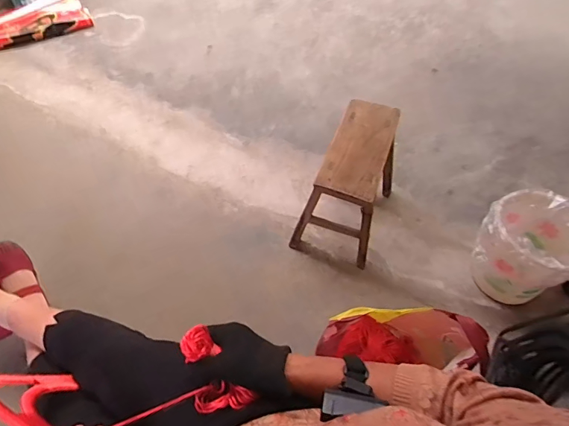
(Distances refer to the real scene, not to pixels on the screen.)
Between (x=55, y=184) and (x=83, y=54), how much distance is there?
2.530 feet

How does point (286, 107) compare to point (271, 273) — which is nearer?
point (271, 273)

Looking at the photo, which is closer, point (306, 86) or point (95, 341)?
point (95, 341)

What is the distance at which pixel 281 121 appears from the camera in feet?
4.82

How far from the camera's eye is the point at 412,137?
1383 mm

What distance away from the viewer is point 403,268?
1119mm

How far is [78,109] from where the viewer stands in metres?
1.52

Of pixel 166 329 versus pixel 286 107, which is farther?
pixel 286 107

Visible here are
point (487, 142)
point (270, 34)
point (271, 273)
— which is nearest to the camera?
point (271, 273)

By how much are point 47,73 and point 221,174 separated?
917mm

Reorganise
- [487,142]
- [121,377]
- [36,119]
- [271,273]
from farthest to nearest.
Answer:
[36,119]
[487,142]
[271,273]
[121,377]

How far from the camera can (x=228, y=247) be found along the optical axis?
1192 mm

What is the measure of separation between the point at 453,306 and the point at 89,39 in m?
1.78

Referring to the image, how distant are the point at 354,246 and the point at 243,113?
2.256 feet

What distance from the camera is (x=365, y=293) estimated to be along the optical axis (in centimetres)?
107.5

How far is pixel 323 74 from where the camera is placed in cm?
166.9

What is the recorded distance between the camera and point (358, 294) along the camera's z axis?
1.08m

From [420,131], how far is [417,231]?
0.39m

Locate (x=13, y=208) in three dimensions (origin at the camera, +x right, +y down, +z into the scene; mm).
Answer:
(-782, -12, 1183)

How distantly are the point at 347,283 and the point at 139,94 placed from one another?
1.08 meters

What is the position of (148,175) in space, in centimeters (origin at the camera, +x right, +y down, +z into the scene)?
(-43.1, -11.9, 131.0)

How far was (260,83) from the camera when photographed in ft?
5.14

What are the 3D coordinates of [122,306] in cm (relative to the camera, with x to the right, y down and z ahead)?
(-45.2, 26.1, 115.6)
